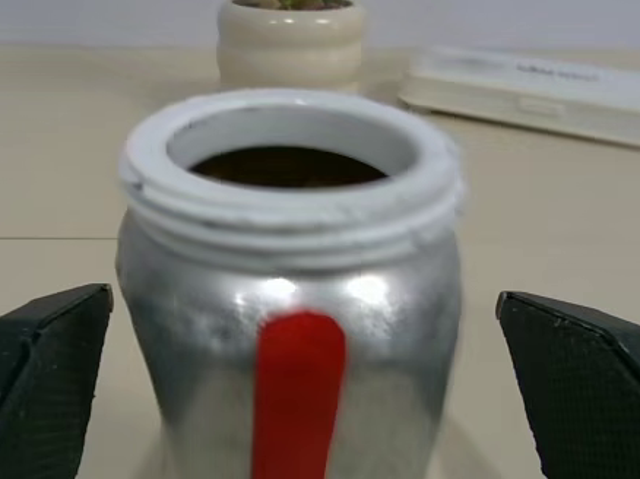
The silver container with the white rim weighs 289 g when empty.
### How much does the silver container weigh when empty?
289 g

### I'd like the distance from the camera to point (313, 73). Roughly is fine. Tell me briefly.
Estimated at 36 centimetres.

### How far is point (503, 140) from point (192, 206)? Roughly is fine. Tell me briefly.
About 32 centimetres apart.

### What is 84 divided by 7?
Twelve

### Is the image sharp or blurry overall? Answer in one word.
Blurry

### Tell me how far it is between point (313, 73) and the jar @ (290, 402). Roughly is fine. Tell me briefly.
32 centimetres or so.

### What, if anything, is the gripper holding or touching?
Nothing; its jaws are open

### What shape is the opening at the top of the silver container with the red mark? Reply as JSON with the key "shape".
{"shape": "round"}

